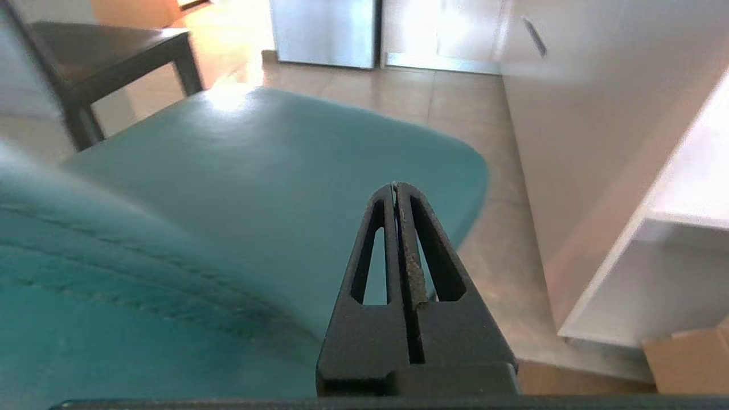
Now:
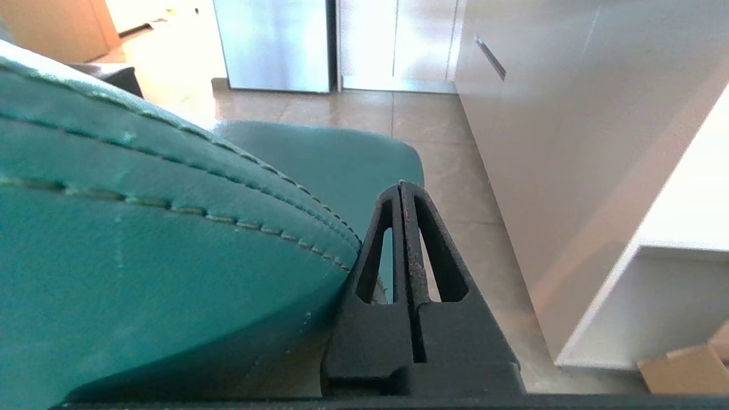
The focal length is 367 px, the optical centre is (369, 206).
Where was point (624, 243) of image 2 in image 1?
[627, 215]
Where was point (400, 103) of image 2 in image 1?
[441, 82]
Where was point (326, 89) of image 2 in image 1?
[369, 65]
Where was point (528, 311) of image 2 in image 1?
[541, 289]
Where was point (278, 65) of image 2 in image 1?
[325, 41]
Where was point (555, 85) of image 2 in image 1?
[586, 61]
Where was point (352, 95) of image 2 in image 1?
[394, 72]
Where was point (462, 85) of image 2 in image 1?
[505, 65]
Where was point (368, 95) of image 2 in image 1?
[410, 72]
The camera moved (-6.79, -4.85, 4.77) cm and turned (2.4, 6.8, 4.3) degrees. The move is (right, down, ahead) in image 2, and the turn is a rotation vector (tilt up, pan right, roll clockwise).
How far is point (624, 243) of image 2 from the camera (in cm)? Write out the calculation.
Match in image 1: (627, 215)
Lens distortion: small
Without the rotation = (627, 215) rotated by (-2.4, -6.8, -4.3) degrees = (567, 213)
Shift in x = 567 - 624 = -57 px
Pixels from centre = 567 - 369 = 198 px
Depth = (focal length * move right - pixels from centre * move ahead) / shift = (367 * (-6.79) - 198 * 4.77) / (-57) = (-2491.93 - 944.46) / (-57) = -3436.39 / (-57) = 60.3 cm
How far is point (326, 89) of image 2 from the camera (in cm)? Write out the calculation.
Match in image 1: (369, 65)
Lens distortion: small
Without the rotation = (369, 65) rotated by (-2.4, -6.8, -4.3) degrees = (316, 83)
Shift in x = 316 - 326 = -10 px
Pixels from centre = 316 - 369 = -53 px
Depth = (focal length * move right - pixels from centre * move ahead) / shift = (367 * (-6.79) - (-53) * 4.77) / (-10) = (-2491.93 - (-252.81)) / (-10) = -2239.12 / (-10) = 223.9 cm
